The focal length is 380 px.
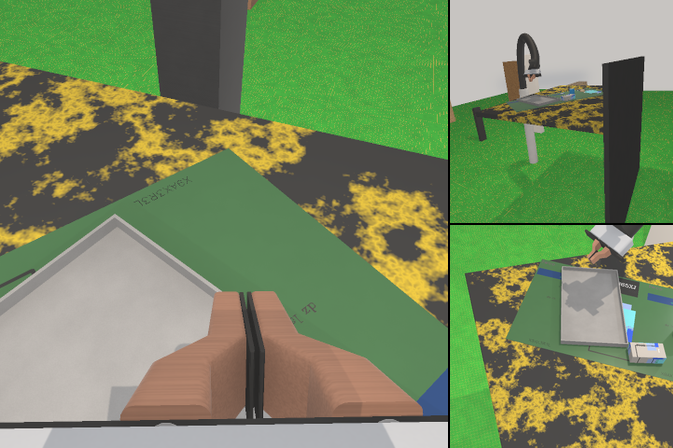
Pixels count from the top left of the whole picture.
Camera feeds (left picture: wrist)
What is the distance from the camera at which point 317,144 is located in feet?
1.281

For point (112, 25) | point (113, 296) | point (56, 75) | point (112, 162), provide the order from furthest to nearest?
1. point (112, 25)
2. point (56, 75)
3. point (112, 162)
4. point (113, 296)

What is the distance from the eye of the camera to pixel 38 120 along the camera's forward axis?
0.406 meters

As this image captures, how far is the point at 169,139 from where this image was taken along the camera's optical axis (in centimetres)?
39.0

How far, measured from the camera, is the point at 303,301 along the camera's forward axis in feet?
0.891

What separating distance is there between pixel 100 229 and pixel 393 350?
22.4 cm

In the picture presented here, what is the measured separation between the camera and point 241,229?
0.314 metres

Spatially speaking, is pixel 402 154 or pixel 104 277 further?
pixel 402 154

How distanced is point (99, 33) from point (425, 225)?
2.463 m

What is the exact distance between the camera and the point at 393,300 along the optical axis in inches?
10.82

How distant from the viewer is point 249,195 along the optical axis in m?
0.340

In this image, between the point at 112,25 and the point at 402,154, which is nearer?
the point at 402,154

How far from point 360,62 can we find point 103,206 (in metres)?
2.173

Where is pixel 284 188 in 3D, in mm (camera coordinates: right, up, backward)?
(55, 33, -348)

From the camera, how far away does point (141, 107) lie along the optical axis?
0.426 metres

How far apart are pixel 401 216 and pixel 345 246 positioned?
0.214 ft

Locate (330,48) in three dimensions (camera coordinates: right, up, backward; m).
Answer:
(0.613, 1.020, -2.221)

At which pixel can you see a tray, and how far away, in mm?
(68, 336), 245 mm
